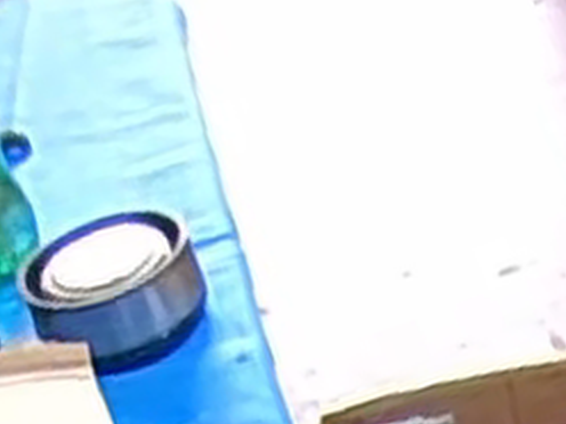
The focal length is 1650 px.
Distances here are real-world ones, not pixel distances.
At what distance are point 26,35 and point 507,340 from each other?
86.8 centimetres

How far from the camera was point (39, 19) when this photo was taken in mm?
957

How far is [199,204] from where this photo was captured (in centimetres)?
71.0

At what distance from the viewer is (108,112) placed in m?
0.822

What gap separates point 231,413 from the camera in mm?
581

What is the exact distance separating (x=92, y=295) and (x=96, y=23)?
1.069 feet

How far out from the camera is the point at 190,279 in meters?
0.624

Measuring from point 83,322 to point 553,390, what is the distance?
701 millimetres

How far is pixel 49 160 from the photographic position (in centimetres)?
80.0

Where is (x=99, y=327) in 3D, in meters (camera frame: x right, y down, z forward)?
(-0.067, 0.042, 0.609)

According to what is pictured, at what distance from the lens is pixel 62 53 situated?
0.897m

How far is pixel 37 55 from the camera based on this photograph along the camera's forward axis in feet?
2.969

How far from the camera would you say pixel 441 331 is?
1.681m

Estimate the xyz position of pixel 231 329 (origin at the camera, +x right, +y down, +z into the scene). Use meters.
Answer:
(-0.019, 0.044, 0.621)

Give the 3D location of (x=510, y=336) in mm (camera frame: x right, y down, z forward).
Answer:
(232, 127, 1682)
